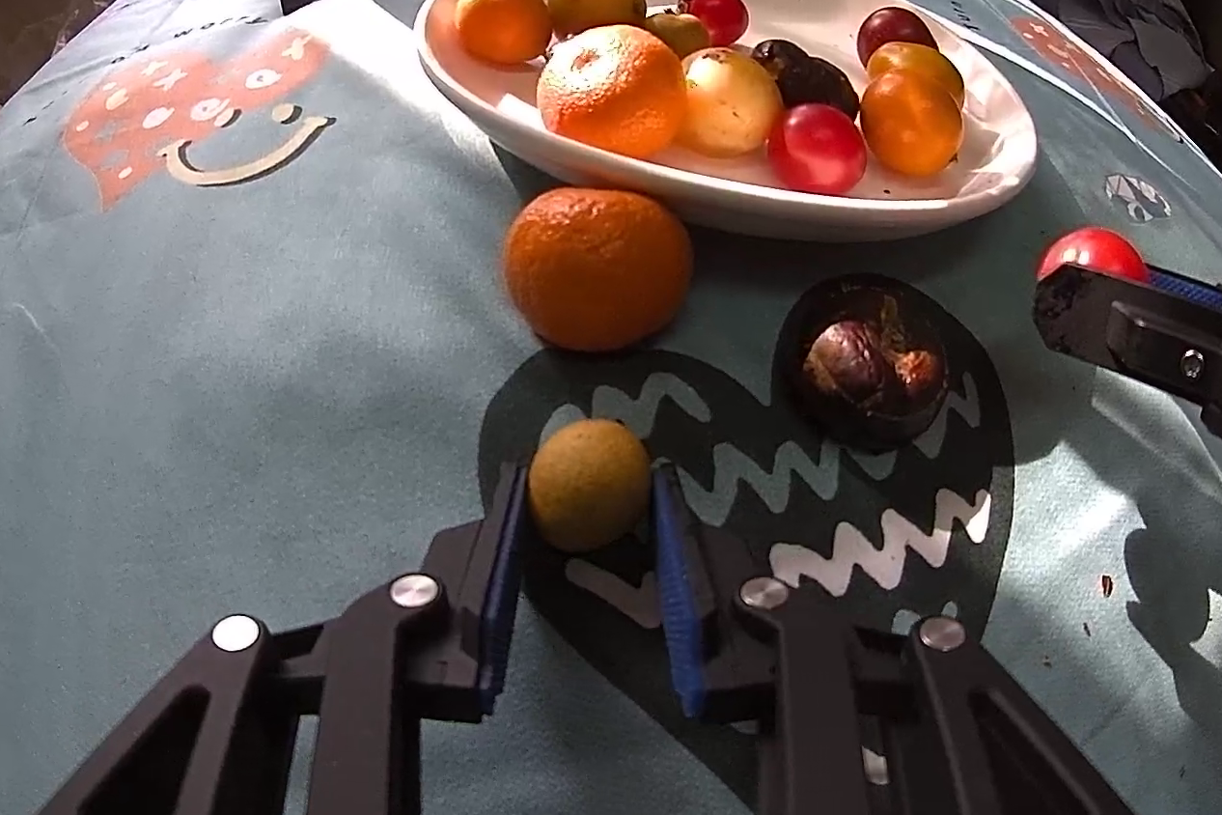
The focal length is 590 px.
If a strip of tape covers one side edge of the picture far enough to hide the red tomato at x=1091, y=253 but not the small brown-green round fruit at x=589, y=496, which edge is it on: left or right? right
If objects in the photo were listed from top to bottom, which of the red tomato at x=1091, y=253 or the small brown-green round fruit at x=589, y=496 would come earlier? the red tomato
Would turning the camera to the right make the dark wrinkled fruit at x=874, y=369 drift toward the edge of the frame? no
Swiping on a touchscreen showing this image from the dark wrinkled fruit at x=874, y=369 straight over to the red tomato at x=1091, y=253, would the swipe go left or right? right
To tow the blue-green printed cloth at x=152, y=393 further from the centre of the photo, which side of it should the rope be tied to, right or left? left
